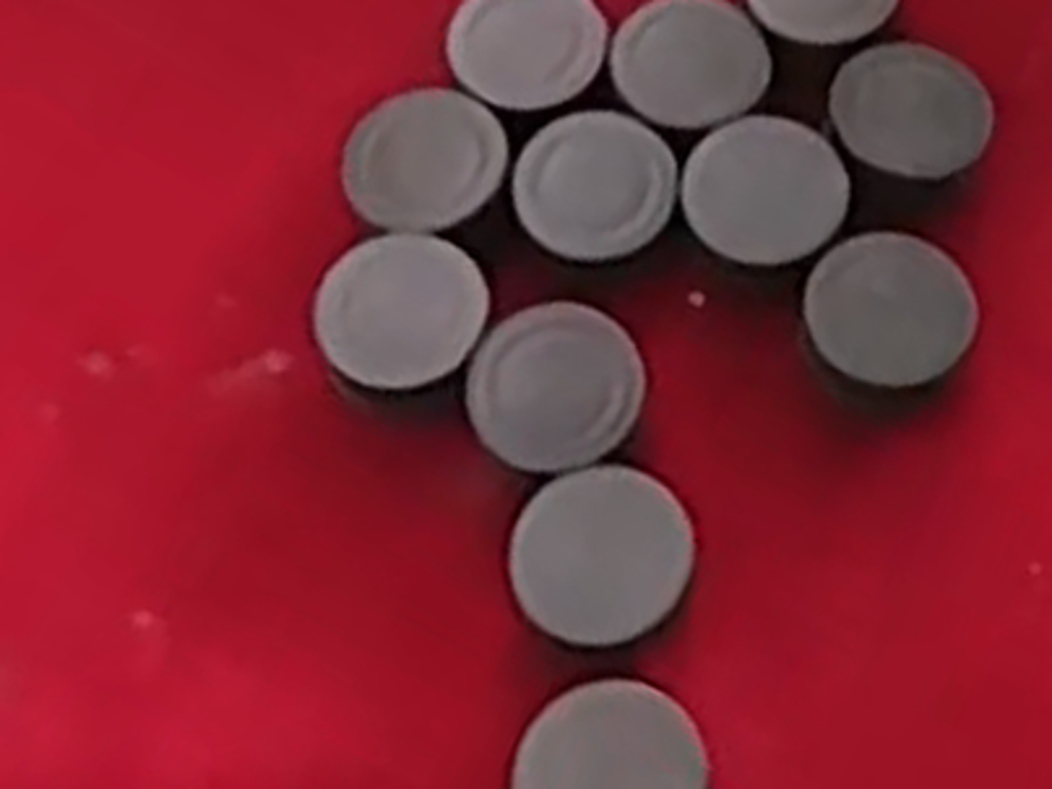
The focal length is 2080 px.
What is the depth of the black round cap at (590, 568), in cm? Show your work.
Edges: (506, 555), (697, 555)
Physical span ≈ 3.5 cm
Span in pixels = 697 − 506 = 191 px
Depth = focal length × physical span ÷ span in pixels = 2080 × 3.5 ÷ 191 = 38.1 cm
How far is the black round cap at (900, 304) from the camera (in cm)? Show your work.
Edges: (801, 314), (979, 314)
Physical span ≈ 3.5 cm
Span in pixels = 979 − 801 = 178 px
Depth = focal length × physical span ÷ span in pixels = 2080 × 3.5 ÷ 178 = 40.9 cm
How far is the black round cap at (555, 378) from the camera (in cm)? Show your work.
Edges: (465, 389), (647, 389)
Physical span ≈ 3.5 cm
Span in pixels = 647 − 465 = 182 px
Depth = focal length × physical span ÷ span in pixels = 2080 × 3.5 ÷ 182 = 40.0 cm
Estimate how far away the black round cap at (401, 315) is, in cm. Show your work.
Edges: (310, 315), (490, 315)
Physical span ≈ 3.5 cm
Span in pixels = 490 − 310 = 180 px
Depth = focal length × physical span ÷ span in pixels = 2080 × 3.5 ÷ 180 = 40.4 cm
